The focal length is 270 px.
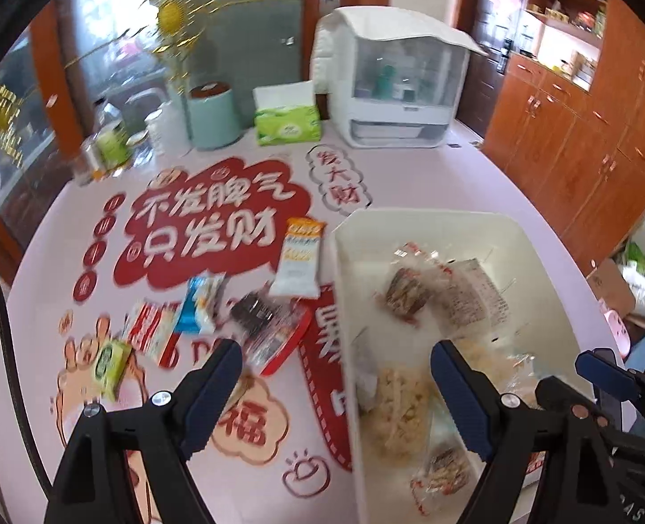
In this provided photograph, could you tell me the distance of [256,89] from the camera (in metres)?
0.483

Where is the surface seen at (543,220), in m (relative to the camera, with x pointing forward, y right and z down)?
(0.422, 0.451, -0.090)

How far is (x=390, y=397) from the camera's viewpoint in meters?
0.211

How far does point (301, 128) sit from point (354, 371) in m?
0.467

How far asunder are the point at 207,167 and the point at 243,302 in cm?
33.3

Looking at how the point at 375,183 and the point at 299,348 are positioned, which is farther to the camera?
the point at 375,183

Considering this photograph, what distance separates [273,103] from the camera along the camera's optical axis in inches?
19.50

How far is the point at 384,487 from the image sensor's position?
18.0 cm

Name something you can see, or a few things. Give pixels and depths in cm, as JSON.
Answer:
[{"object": "green packet", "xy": [110, 362], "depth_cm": 22.7}, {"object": "brown snack bag", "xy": [403, 291], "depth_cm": 28.0}, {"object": "green tissue pack", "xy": [286, 119], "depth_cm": 48.9}, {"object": "teal canister", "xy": [213, 111], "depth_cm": 45.5}, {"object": "white cabinet box", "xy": [392, 88], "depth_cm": 42.5}, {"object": "orange-and-white packet", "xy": [300, 258], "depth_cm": 31.5}]

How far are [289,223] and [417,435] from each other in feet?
1.008

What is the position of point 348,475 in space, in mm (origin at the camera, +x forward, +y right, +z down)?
(192, 22, 193)

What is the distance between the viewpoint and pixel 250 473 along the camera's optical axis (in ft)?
0.622

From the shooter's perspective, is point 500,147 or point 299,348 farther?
point 500,147

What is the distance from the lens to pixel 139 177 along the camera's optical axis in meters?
0.473

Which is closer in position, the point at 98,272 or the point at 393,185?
the point at 98,272

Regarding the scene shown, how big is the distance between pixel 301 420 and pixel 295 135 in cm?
49.7

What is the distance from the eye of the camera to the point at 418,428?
0.642 feet

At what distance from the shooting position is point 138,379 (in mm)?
234
